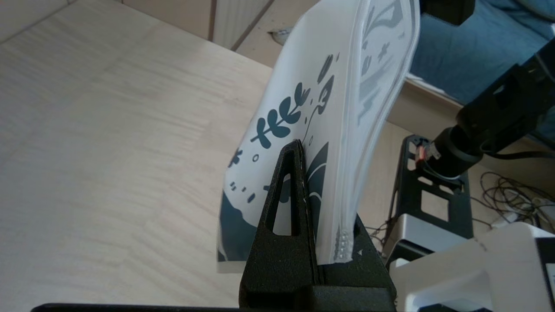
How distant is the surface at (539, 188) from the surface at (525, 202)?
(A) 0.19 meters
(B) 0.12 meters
A
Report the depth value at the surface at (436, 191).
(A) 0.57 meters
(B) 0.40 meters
A
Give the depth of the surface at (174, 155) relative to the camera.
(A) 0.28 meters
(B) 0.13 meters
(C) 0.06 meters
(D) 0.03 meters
A
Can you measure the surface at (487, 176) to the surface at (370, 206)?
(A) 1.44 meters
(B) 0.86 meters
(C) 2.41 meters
B
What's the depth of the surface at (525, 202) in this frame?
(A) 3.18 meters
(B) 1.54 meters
B
